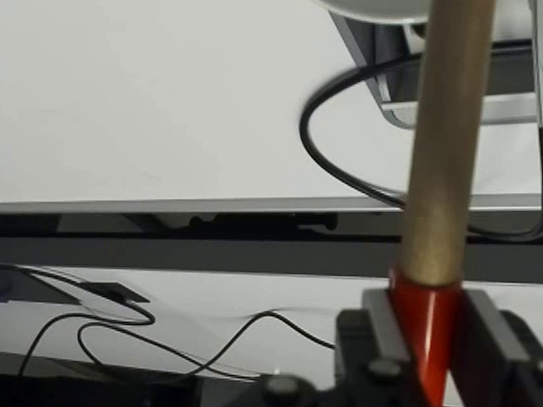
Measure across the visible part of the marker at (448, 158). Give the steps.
Real size ~ 1.4 cm
Endpoints: (410, 153), (474, 162)
Size in pixels = sqrt((474 - 410)**2 + (162 - 153)**2) = 65 px
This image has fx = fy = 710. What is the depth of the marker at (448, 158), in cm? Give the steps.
Distance from the camera = focal length * real size / size in pixels = 710 * 1.4 / 65 = 15.3 cm
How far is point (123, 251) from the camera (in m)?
0.90
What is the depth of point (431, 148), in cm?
15.3
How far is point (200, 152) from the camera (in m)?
0.58
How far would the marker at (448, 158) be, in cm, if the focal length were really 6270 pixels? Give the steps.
Distance from the camera = focal length * real size / size in pixels = 6270 * 1.4 / 65 = 135.0 cm
